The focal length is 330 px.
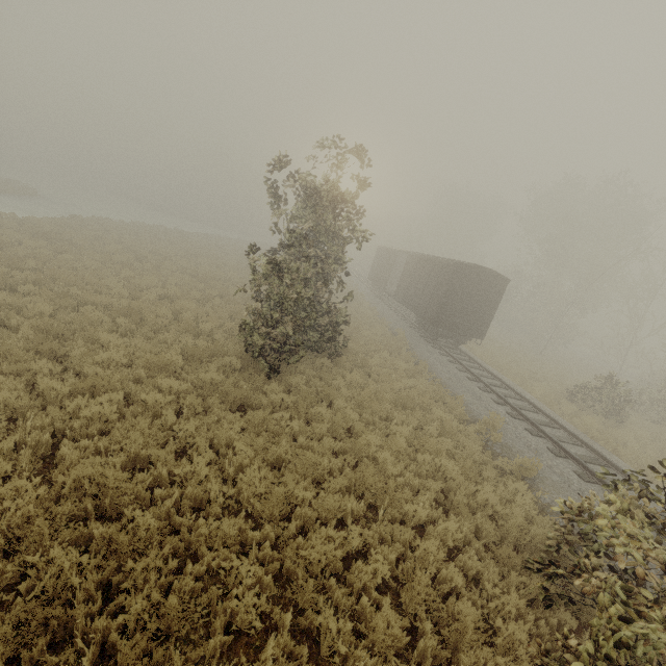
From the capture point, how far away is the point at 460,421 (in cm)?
1156

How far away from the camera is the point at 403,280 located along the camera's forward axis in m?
24.9

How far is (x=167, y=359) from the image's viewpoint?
888 centimetres

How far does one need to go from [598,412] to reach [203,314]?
19096 mm

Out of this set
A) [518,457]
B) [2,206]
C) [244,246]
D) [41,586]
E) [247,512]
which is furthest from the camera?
[244,246]

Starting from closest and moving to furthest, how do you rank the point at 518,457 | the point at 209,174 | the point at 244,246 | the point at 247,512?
the point at 247,512 < the point at 518,457 < the point at 244,246 < the point at 209,174

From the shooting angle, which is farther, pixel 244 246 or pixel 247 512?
pixel 244 246

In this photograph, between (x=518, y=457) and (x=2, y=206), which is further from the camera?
(x=2, y=206)

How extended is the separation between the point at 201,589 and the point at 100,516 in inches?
74.6

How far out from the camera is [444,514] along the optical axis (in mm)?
6785

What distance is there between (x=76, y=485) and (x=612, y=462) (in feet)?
44.4

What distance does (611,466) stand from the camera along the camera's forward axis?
33.5ft

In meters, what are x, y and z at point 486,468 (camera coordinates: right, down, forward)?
(4.00, 3.54, 8.69)

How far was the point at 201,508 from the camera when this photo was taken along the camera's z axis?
5543 millimetres

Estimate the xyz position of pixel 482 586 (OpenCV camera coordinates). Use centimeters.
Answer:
(254, 432, 567)

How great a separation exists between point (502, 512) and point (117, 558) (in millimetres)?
7010

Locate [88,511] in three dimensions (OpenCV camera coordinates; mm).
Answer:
(-3472, 2539, 4738)

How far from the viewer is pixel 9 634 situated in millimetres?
3213

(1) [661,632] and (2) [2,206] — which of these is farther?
(2) [2,206]

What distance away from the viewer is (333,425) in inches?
340

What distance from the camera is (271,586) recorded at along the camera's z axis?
14.9 feet
